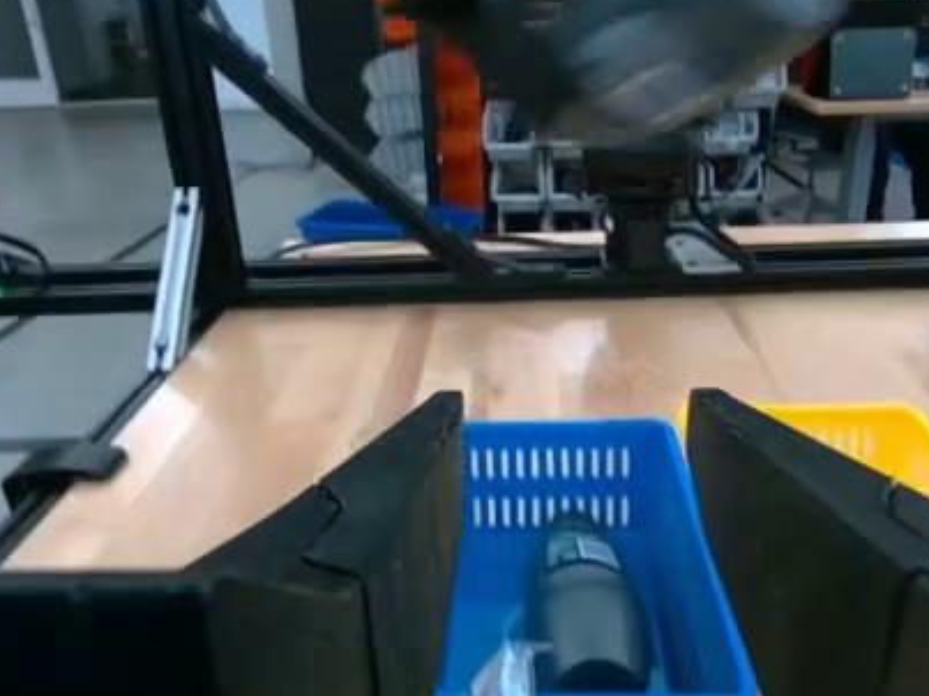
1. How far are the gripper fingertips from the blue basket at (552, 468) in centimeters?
25.1 centimetres
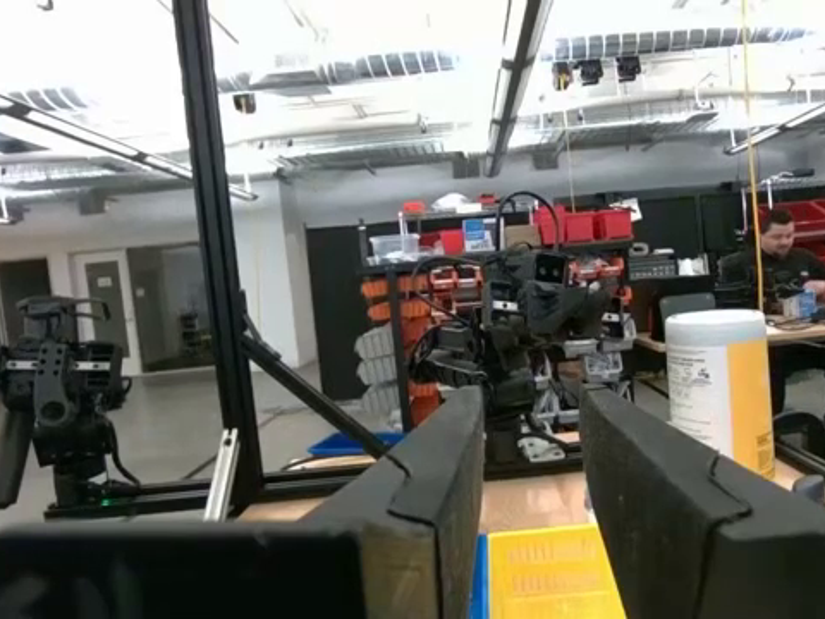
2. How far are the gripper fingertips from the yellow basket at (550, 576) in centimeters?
42.3 centimetres
